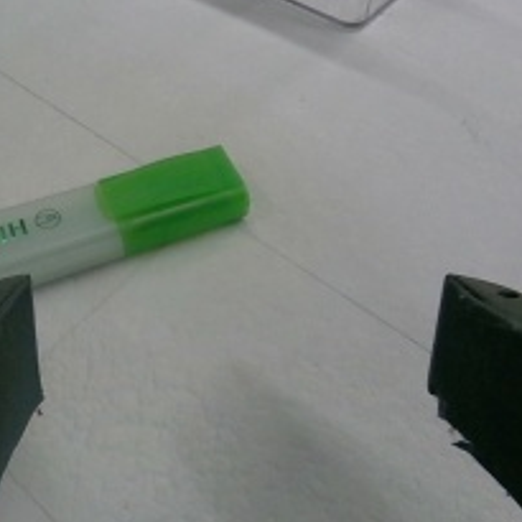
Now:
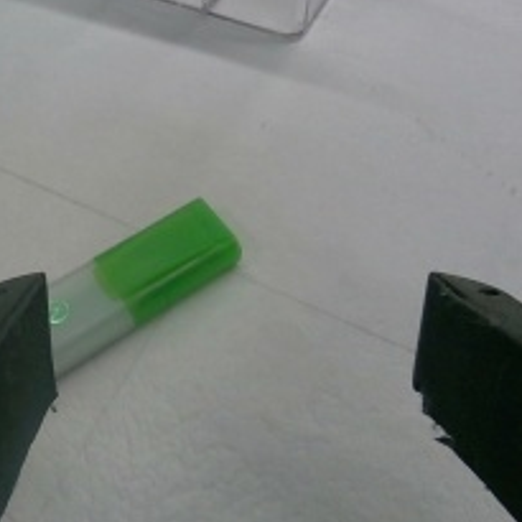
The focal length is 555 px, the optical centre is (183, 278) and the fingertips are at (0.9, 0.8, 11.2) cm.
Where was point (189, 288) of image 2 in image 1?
[188, 228]
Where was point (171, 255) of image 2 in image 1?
[176, 190]
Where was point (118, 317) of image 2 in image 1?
[109, 237]
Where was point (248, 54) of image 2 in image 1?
[303, 35]
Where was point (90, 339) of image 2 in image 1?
[75, 253]
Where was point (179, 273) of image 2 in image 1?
[180, 209]
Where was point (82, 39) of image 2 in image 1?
out of view
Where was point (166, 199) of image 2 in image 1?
[187, 147]
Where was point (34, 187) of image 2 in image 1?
[61, 115]
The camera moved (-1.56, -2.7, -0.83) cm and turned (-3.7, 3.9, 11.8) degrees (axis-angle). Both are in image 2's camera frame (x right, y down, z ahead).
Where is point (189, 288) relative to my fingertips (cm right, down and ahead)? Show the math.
In image 1: (188, 228)
Lens distortion: small
With the camera's turn undone = (188, 228) rotated by (3.7, -3.9, -11.8) degrees = (136, 196)
Parallax in y = 196 − 288 = -92 px
Pixels from centre = 196 − 278 = -82 px
Depth = (focal length × move down − pixels from centre × move ahead) / parallax = (555 × (-2.7) − (-82) × (-0.83)) / (-92) = (-1498.5 − 68.06) / (-92) = -1566.56 / (-92) = 17.0 cm
Right of the camera = (x − centre x) × depth / focal length = (189 − 183) × 17.0 / 555 = 0.2 cm
Down from the camera = (y − centre y) × depth / focal length = (288 − 278) × 17.0 / 555 = 0.3 cm
From the fingertips = (right, down, depth) − fingertips = (0.2, 0.3, 17.0) − (0.9, 0.8, 11.2) = (-0.7, -0.5, 5.8) cm
Would closing now pinch that exact spot? no
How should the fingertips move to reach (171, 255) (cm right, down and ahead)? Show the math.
In image 1: (176, 190)
Lens distortion: small
With the camera's turn undone = (176, 190) rotated by (3.7, -3.9, -11.8) degrees = (116, 160)
Parallax in y = 160 − 255 = -95 px
Pixels from centre = 160 − 278 = -118 px
Depth = (focal length × move down − pixels from centre × move ahead) / parallax = (555 × (-2.7) − (-118) × (-0.83)) / (-95) = (-1498.5 − 97.94) / (-95) = -1596.44 / (-95) = 16.8 cm
Right of the camera = (x − centre x) × depth / focal length = (171 − 183) × 16.8 / 555 = -0.4 cm
Down from the camera = (y − centre y) × depth / focal length = (255 − 278) × 16.8 / 555 = -0.7 cm
From the fingertips = (right, down, depth) − fingertips = (-0.4, -0.7, 16.8) − (0.9, 0.8, 11.2) = (-1.3, -1.5, 5.6) cm
Would closing now pinch that exact spot? no
